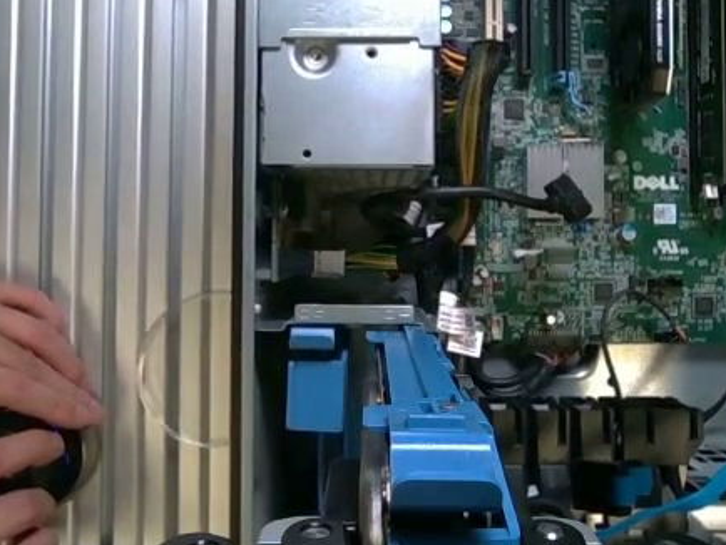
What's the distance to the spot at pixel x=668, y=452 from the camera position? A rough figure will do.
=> approximately 31 centimetres
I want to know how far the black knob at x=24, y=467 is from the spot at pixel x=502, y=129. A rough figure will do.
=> approximately 33 centimetres
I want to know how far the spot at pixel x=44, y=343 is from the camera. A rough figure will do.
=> approximately 38 centimetres
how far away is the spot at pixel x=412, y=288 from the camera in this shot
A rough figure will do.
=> approximately 37 centimetres
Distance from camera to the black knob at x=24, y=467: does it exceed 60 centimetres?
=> no
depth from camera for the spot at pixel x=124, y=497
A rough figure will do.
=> approximately 42 centimetres
